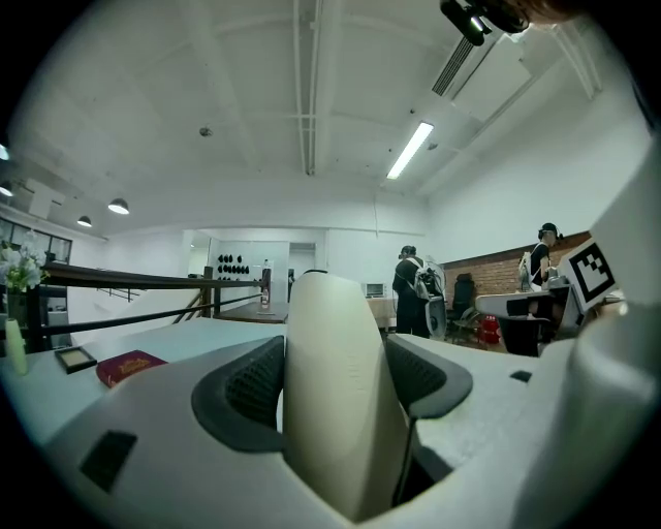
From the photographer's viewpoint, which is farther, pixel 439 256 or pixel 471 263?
pixel 439 256

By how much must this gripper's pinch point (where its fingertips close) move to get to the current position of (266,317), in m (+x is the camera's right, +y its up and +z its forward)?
(-0.531, -0.395, 1.038)

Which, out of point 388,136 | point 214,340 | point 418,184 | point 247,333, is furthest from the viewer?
point 418,184

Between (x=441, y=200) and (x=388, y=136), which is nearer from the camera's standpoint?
(x=388, y=136)

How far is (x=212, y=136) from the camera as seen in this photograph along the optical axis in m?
1.888

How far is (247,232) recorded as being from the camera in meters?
4.237

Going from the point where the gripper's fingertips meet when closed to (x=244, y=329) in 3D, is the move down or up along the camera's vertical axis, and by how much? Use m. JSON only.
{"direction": "down", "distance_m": 0.332}

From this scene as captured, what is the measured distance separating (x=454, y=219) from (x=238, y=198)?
4.402m

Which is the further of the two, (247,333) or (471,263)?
(471,263)

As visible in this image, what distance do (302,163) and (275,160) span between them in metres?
0.564

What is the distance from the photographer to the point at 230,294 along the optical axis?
3.807m

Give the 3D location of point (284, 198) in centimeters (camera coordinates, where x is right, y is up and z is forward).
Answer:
(-96.3, 126.4, 292.6)

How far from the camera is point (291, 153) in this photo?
2593 millimetres

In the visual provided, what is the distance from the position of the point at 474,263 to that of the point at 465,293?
0.567 m

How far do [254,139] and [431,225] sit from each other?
4028 millimetres

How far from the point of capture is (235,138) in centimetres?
198.5

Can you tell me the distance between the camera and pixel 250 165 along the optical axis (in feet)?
8.738

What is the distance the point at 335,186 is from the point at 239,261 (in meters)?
3.415

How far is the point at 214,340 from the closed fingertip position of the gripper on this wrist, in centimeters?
76.7

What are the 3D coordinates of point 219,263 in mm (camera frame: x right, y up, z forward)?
(-3398, -71, 4078)

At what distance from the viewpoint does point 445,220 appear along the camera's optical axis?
2775mm

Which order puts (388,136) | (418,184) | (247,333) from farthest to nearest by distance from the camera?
(418,184) → (388,136) → (247,333)

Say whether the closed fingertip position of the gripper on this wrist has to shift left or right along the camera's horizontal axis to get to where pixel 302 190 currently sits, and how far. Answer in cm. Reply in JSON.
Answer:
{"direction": "left", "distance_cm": 62.9}

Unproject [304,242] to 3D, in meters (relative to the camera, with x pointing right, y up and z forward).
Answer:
(-0.832, 0.571, 4.496)

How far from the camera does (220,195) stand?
9.012 ft

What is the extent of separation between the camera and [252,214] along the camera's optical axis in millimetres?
2827

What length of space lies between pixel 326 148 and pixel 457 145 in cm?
220.1
